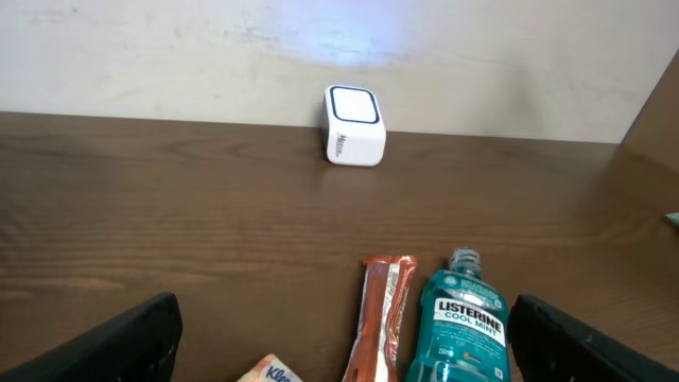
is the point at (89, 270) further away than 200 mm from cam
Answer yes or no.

yes

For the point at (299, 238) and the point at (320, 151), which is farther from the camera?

the point at (320, 151)

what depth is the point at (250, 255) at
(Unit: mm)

341 mm

